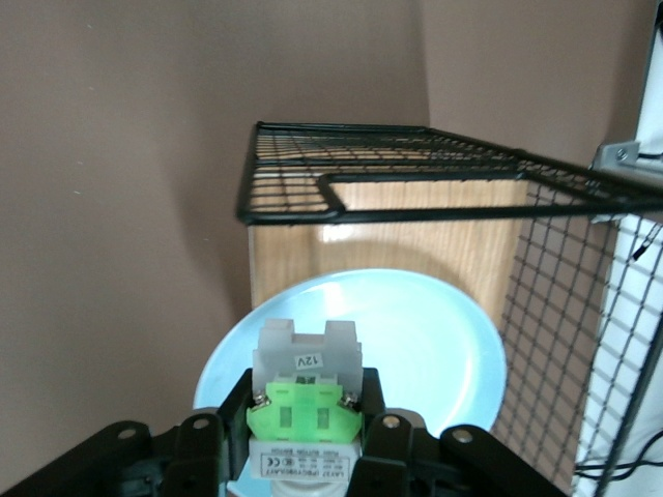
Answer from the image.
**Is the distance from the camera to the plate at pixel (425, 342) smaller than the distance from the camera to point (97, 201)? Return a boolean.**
true

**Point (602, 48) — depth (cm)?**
36.2 centimetres

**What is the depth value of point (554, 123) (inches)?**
15.0 inches

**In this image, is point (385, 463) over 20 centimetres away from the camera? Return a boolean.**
false

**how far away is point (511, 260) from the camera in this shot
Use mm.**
236 millimetres

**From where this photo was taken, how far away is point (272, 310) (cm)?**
20.4 centimetres

